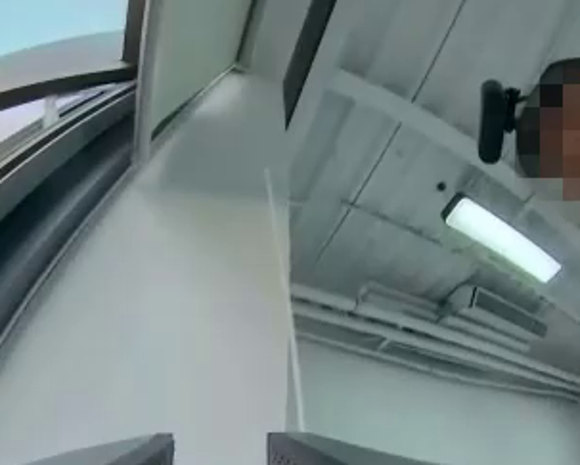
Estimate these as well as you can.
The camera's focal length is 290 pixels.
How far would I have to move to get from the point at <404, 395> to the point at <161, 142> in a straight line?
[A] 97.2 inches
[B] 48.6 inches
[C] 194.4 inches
A
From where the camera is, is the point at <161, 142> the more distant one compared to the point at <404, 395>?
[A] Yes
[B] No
B
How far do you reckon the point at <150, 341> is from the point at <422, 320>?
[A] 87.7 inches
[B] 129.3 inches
A
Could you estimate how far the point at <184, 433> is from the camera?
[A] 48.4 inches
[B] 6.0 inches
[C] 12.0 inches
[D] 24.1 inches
B
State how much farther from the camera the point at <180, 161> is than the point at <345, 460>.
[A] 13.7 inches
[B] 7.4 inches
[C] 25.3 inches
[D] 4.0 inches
A
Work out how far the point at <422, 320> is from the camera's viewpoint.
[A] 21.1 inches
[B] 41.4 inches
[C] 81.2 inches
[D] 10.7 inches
C
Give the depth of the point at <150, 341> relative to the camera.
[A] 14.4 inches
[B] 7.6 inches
B
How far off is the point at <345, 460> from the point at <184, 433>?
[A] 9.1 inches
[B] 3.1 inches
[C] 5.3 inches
C
